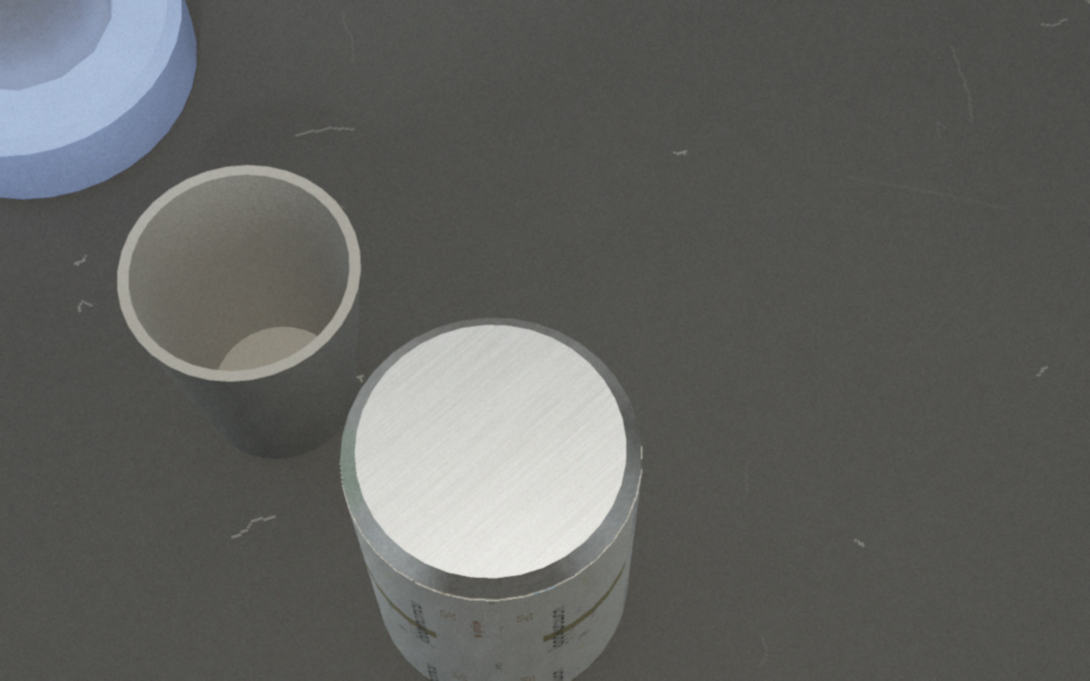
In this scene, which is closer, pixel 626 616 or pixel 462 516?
pixel 462 516

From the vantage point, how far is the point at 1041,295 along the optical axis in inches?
22.50

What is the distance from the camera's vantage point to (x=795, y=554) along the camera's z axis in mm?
535

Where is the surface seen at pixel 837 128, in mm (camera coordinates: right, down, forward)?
(99, -71, 598)

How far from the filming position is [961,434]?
0.551 metres

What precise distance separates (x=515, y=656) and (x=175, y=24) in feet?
0.802

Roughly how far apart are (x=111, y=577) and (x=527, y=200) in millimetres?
179

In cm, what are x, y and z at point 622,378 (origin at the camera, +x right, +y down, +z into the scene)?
(2.4, 1.2, 56.0)

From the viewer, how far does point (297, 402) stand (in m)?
0.501

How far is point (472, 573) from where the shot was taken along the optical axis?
0.418 metres

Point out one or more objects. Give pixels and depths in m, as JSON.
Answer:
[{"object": "cup", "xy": [249, 304], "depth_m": 0.550}]

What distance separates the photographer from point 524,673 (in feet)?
1.592

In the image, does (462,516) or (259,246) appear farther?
(259,246)

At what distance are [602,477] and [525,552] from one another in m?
0.026

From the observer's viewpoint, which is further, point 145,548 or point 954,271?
point 954,271

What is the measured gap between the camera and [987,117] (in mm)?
600

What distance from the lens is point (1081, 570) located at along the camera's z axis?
0.532 m

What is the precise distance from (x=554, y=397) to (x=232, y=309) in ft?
0.490
